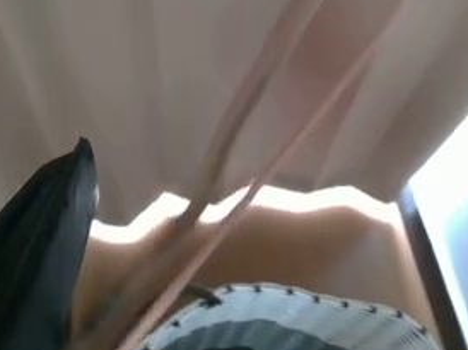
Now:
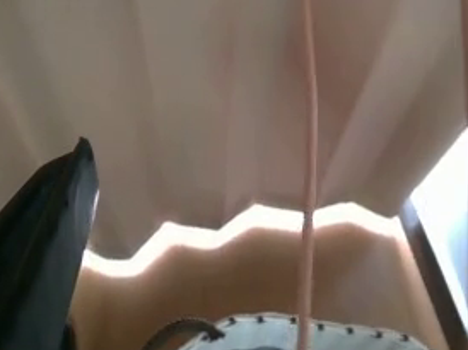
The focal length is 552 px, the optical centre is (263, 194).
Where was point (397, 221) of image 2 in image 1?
[394, 207]
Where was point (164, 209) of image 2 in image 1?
[163, 180]
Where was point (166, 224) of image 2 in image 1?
[165, 195]
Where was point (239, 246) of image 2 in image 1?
[237, 222]
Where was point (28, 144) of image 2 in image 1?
[37, 113]
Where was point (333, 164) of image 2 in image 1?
[334, 149]
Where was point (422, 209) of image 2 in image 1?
[420, 199]
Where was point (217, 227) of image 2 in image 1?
[215, 202]
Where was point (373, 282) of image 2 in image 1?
[367, 266]
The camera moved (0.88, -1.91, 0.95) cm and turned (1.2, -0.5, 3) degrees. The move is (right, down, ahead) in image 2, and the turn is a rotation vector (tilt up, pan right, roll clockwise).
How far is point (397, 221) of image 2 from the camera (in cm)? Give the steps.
In image 1: (394, 207)
Lens distortion: small
Corrected for the turn = (394, 207) rotated by (-1.2, 0.5, -3) degrees = (400, 212)
Parallax in y = 212 - 221 = -9 px, too small to triangulate
Estimated depth ≈ 126.0 cm
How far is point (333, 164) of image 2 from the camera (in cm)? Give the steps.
In image 1: (334, 149)
Lens distortion: small
Corrected for the turn = (334, 149) rotated by (-1.2, 0.5, -3) degrees = (337, 157)
Parallax in y = 157 - 164 = -7 px, too small to triangulate
Estimated depth ≈ 103.4 cm
